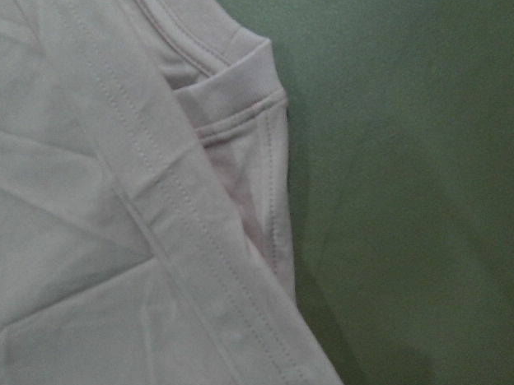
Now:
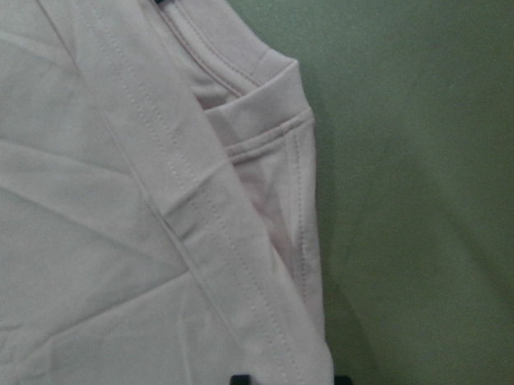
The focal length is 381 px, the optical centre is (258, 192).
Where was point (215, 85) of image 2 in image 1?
[185, 64]
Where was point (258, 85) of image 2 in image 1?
[229, 64]
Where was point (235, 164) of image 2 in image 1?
[205, 146]
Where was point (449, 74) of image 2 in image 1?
[431, 54]
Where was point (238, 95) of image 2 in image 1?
[208, 75]
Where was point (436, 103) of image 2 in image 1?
[418, 84]
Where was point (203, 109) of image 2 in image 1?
[172, 89]
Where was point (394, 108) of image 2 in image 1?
[373, 89]
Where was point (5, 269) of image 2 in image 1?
out of view
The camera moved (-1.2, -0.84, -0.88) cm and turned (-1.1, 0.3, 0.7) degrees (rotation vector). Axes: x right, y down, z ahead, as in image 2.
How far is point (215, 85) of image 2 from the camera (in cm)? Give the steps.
Match in image 1: (185, 64)
Lens distortion: small
Without the rotation = (185, 64) rotated by (1.1, -0.3, -0.7) degrees = (181, 57)
Parallax in x = 181 - 215 = -34 px
Pixels from centre = 181 - 258 = -77 px
Depth = (focal length · move right - pixels from centre · move ahead) / parallax = (381 · (-1.2) - (-77) · (-0.88)) / (-34) = (-457.2 - 67.76) / (-34) = -524.96 / (-34) = 15.4 cm
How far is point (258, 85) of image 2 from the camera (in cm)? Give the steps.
Match in image 1: (229, 64)
Lens distortion: small
Without the rotation = (229, 64) rotated by (1.1, -0.3, -0.7) degrees = (225, 56)
Parallax in x = 225 - 258 = -33 px
Pixels from centre = 225 - 258 = -33 px
Depth = (focal length · move right - pixels from centre · move ahead) / parallax = (381 · (-1.2) - (-33) · (-0.88)) / (-33) = (-457.2 - 29.04) / (-33) = -486.24 / (-33) = 14.7 cm
